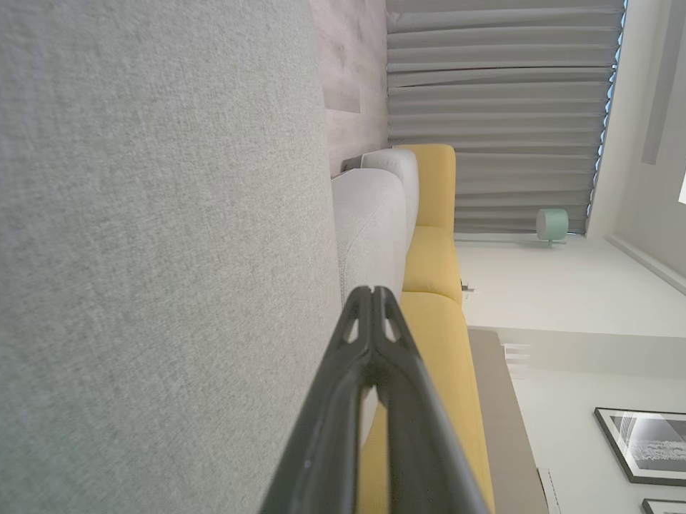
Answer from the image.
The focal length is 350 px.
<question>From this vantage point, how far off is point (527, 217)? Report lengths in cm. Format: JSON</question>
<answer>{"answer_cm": 353.3}</answer>
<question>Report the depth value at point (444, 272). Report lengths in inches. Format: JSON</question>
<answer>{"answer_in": 77.9}</answer>
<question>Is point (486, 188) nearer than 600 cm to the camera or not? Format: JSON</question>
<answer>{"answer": true}</answer>
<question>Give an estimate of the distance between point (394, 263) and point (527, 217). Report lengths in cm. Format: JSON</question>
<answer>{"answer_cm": 302.7}</answer>
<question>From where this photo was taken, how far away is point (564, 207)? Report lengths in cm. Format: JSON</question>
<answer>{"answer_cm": 340.1}</answer>
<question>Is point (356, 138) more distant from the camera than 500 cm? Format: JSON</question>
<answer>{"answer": false}</answer>
